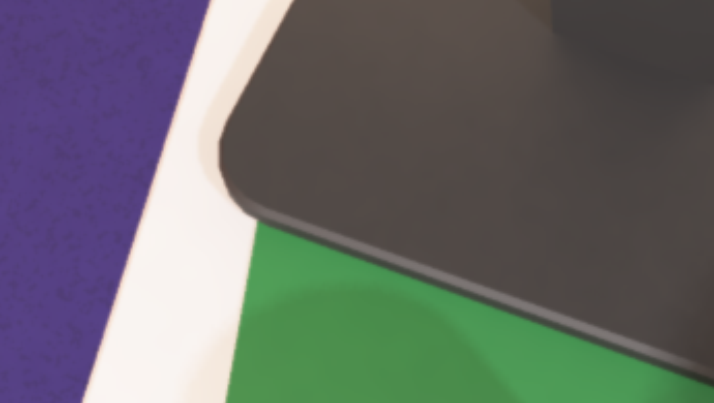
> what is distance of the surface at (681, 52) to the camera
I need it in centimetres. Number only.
67.4
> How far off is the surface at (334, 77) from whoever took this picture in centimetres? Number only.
69.8
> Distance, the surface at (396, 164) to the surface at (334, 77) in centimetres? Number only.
3.7
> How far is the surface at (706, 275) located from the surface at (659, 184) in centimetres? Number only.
3.3
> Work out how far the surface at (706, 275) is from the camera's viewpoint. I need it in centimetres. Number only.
65.2
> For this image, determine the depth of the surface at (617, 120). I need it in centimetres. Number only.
68.0
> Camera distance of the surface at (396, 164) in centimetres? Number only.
68.1
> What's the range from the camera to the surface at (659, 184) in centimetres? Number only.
66.8
